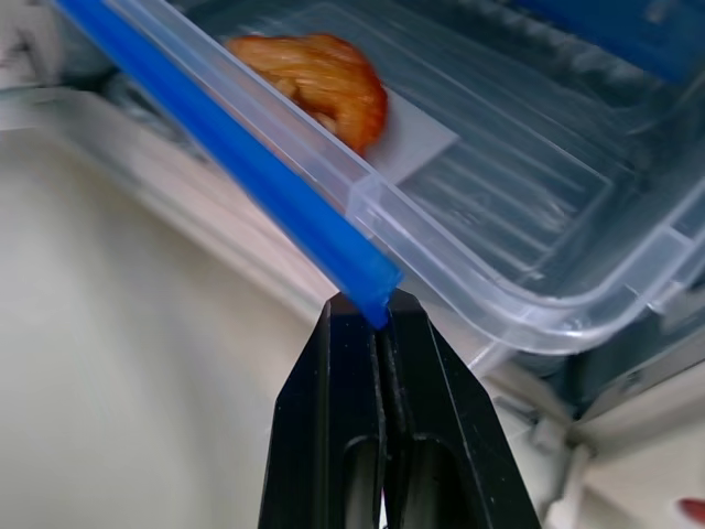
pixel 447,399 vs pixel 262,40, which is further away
pixel 262,40

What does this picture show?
A black gripper is holding the end of a long blue strip beside a clear plastic container that has a browned, pastry-like piece of food and a piece of white paper or card in it.

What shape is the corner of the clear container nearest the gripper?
It is rounded.

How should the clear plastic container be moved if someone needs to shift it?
Keep it level and move it slowly so that what's inside doesn't slide around or spill.

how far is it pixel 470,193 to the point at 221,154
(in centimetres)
about 14 cm

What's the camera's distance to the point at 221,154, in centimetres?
about 10 cm

